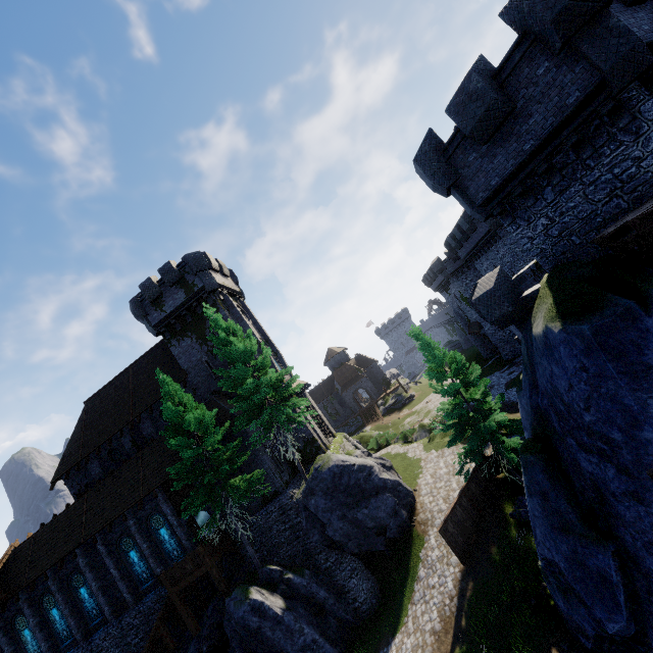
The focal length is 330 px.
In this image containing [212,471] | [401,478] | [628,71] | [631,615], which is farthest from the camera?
[401,478]

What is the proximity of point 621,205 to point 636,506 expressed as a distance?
838 cm

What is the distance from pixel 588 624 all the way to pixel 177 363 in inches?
1137

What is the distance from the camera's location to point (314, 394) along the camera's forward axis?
2712 inches

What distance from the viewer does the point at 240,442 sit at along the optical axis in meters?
22.5

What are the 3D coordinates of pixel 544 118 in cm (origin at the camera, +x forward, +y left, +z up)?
(963, -643, 613)

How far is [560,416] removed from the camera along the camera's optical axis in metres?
10.8

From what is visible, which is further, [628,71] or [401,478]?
[401,478]

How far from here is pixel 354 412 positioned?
6359 cm

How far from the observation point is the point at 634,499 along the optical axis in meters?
8.60

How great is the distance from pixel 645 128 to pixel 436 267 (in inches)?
1565

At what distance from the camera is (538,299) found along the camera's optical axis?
39.8 ft

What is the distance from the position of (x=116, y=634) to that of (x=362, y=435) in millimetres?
28891

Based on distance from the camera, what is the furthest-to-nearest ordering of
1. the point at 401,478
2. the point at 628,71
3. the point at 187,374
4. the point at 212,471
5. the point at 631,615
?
the point at 187,374, the point at 401,478, the point at 212,471, the point at 631,615, the point at 628,71

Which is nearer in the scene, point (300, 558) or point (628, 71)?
point (628, 71)

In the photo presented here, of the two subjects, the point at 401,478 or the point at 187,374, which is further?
the point at 187,374

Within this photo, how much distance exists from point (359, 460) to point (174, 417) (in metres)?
12.0

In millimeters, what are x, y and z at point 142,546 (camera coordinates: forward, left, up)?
(23625, 13326, -15910)

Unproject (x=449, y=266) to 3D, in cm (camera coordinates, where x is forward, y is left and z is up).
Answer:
(4712, -1775, 862)

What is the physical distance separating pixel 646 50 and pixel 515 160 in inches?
136

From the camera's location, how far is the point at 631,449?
8.41 metres

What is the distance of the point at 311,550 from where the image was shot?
2088 cm

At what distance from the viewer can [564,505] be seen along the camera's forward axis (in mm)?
10820
